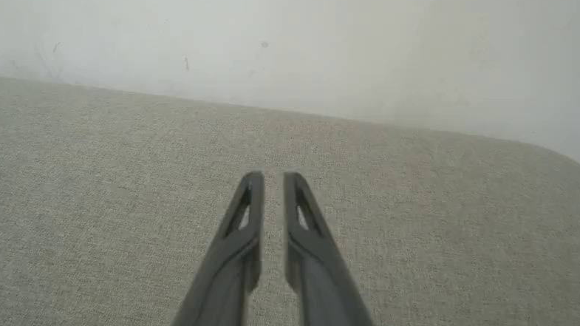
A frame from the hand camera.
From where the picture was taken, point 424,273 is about 278 mm away.
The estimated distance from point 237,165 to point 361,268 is 147 mm.
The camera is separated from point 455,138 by 456 mm.
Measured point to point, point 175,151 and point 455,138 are 332 mm apart.
